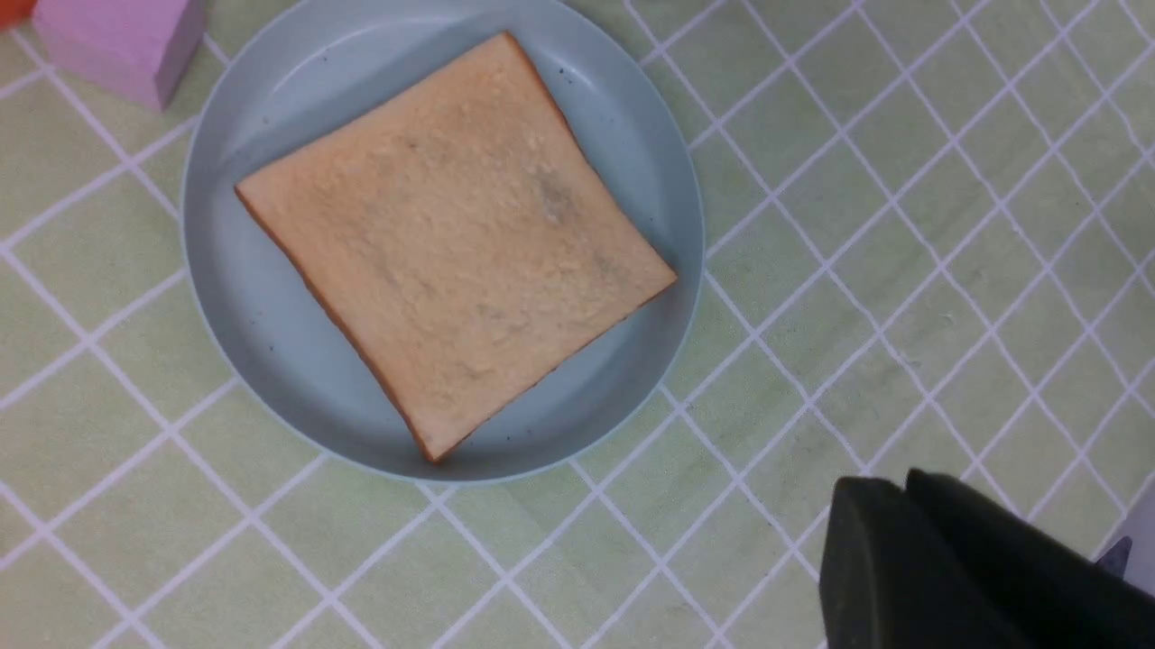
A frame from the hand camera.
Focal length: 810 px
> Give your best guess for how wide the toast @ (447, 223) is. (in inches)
4.5
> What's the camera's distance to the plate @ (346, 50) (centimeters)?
30.6
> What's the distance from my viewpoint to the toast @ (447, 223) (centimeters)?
29.8
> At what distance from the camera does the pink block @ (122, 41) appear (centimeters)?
25.4
